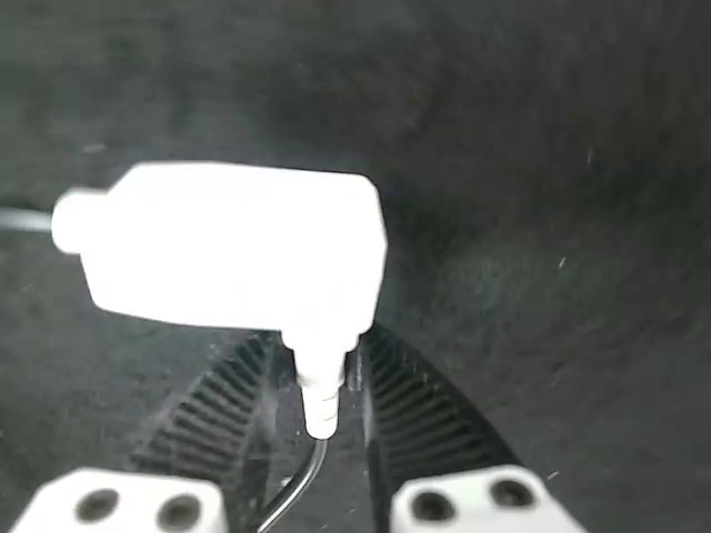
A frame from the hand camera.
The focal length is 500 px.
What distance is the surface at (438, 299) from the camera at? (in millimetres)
147

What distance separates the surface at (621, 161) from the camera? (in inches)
4.8

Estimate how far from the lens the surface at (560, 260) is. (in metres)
0.138

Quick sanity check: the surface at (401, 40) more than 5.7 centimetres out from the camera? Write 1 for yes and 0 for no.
1

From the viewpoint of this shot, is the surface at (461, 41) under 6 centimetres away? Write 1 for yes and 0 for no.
0

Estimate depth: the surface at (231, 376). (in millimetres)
102

